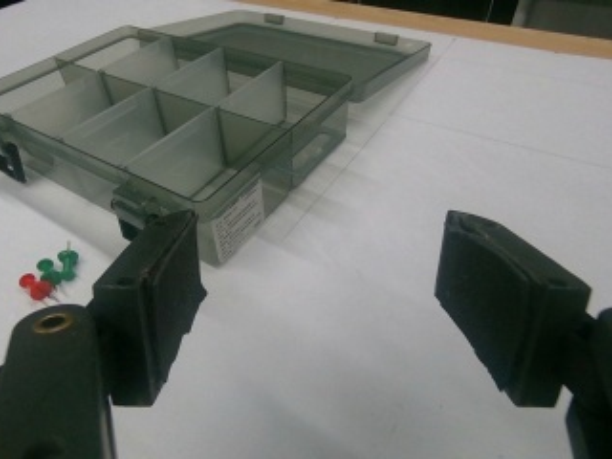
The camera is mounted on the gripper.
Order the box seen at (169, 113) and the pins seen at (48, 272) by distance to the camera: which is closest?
pins
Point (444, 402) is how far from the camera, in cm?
14.7
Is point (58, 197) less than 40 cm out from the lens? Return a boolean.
true
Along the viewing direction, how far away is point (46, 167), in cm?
23.1
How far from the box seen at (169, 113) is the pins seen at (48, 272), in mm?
110
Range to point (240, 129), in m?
0.216
